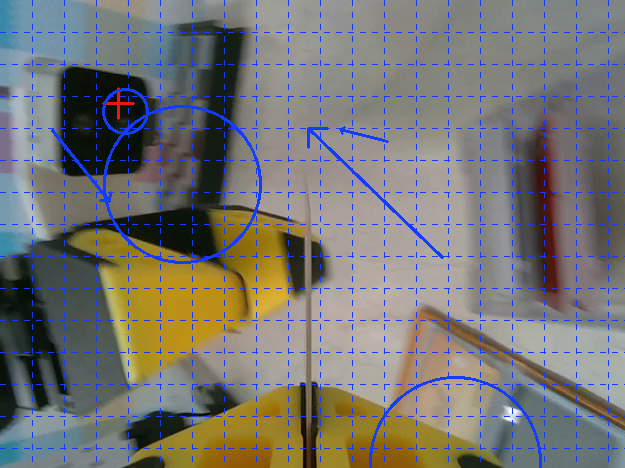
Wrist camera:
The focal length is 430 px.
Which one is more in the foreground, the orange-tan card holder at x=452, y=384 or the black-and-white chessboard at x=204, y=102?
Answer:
The orange-tan card holder.
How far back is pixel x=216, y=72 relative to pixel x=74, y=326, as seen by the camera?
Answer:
About 42.1 cm.
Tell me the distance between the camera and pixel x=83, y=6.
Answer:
About 64.7 cm.
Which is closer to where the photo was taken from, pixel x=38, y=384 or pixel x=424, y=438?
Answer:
Pixel x=424, y=438.
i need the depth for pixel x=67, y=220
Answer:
About 17.9 cm.
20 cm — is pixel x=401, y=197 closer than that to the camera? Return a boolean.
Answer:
False
